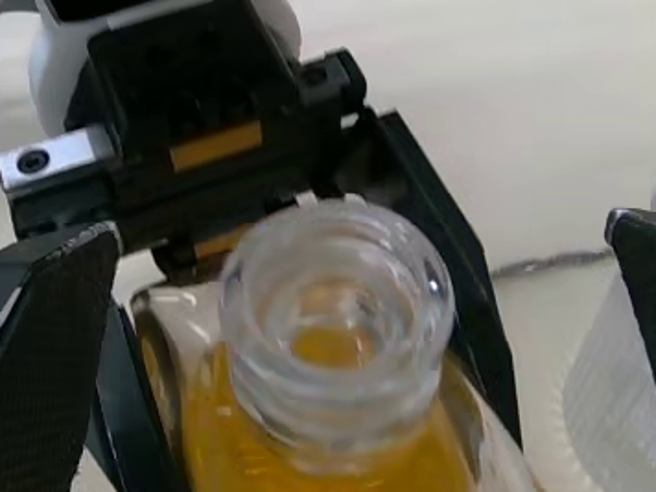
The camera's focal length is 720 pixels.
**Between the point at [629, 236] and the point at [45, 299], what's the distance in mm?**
I'd say 74 mm.

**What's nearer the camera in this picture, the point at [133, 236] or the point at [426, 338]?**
I'd say the point at [426, 338].

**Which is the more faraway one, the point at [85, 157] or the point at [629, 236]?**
The point at [85, 157].

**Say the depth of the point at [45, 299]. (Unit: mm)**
It's about 75 mm away.

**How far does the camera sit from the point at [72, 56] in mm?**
I'd say 139 mm.

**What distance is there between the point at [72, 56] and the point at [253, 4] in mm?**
~37 mm

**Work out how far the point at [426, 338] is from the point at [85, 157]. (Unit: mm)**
Best guess: 71 mm.

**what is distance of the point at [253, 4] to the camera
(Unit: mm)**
Roughly 140 mm.

